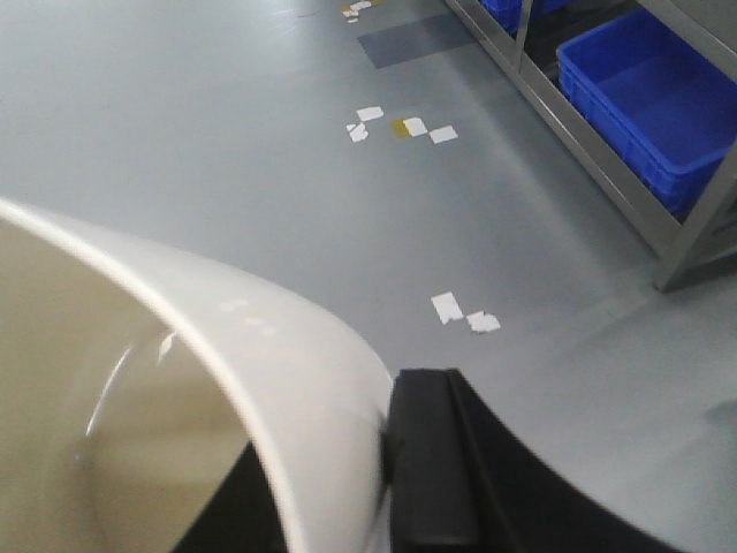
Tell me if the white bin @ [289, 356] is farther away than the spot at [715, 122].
Nope.
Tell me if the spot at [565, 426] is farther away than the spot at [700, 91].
Nope.
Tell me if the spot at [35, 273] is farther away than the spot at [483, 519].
Yep.
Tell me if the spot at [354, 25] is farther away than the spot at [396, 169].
Yep.
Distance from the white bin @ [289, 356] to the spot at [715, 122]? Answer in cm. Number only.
134.7
